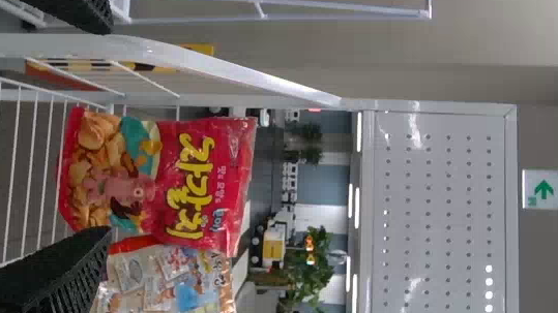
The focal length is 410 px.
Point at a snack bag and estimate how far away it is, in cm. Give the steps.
Location: (170, 180)
Opposite edges: (62, 165), (247, 188)
Size in pixels = sqrt((247 - 62)**2 + (188 - 165)**2) = 186 px
Real size ~ 21.3 cm
Distance from the camera = focal length * real size / size in pixels = 410 * 21.3 / 186 = 47.0 cm
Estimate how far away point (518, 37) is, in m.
1.476
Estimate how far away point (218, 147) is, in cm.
48.5
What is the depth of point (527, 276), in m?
2.276
